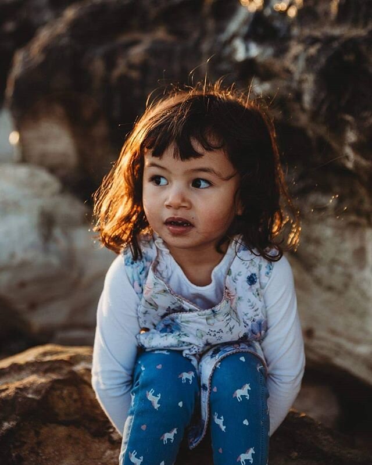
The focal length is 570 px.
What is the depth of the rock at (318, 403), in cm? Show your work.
Edges: (298, 393), (339, 413)
Actual span: about 24.5 cm
Apparent span = sqrt((339 - 298)^2 + (413 - 393)^2) = 46 px
Distance = focal length * actual span / apparent span = 570 * 24.5 / 46 = 303.6 cm
